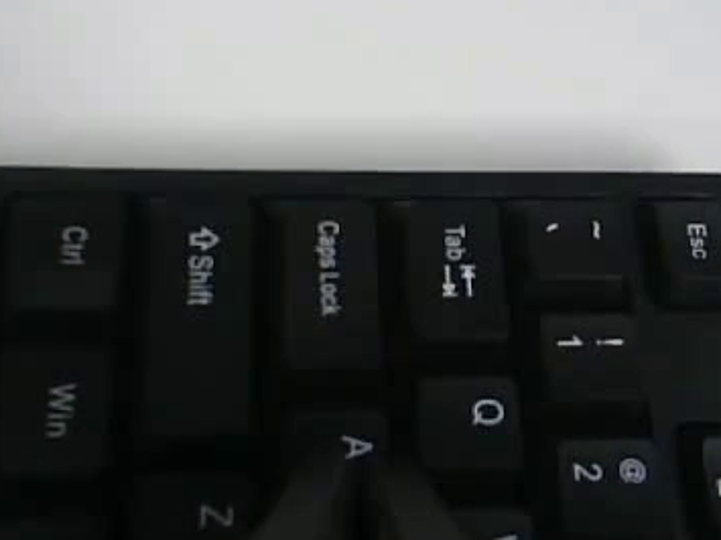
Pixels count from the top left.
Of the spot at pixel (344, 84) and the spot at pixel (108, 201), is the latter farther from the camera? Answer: no
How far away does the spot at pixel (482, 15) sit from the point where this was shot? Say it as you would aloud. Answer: nineteen centimetres
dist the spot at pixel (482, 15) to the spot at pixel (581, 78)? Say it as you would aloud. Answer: two centimetres
